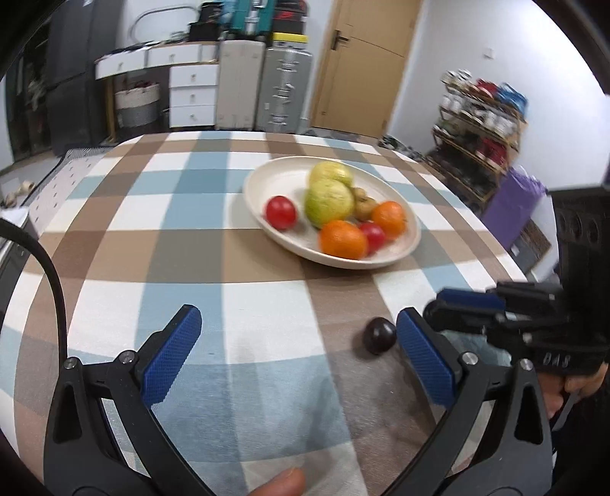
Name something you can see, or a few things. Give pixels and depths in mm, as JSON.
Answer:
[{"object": "shoe rack", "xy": [480, 126], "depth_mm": 1191}]

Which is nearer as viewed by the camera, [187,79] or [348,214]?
[348,214]

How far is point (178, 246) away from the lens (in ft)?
0.718

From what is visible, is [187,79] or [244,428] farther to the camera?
[187,79]

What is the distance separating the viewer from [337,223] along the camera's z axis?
223mm

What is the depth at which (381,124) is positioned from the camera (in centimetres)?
255.7

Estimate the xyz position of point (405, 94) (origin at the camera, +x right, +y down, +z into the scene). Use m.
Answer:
(1.296, -1.761, 2.235)

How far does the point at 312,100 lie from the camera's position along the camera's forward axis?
2.221 m

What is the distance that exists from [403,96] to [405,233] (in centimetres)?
288.9

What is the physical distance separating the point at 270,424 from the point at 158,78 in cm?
231.4

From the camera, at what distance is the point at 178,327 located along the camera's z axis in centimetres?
8.2

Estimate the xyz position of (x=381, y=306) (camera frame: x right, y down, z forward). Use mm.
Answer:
(80, 65, 211)

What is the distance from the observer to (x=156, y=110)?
152.5 centimetres

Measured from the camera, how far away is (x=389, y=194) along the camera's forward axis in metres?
0.337

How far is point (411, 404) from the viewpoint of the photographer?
0.138 meters

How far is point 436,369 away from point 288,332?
0.419 ft

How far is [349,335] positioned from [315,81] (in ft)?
8.416

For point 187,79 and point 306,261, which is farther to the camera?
point 187,79
